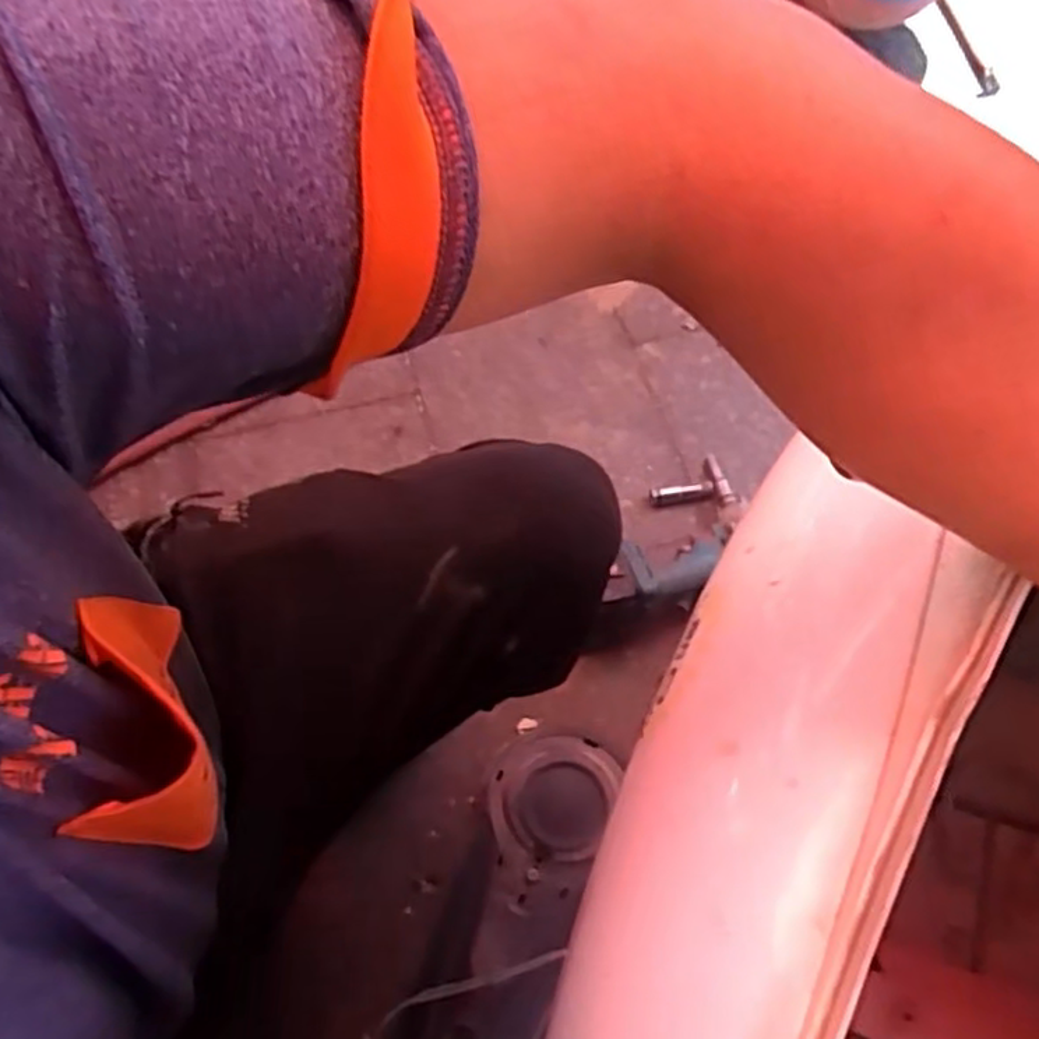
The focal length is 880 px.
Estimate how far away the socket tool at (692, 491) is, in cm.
109.5
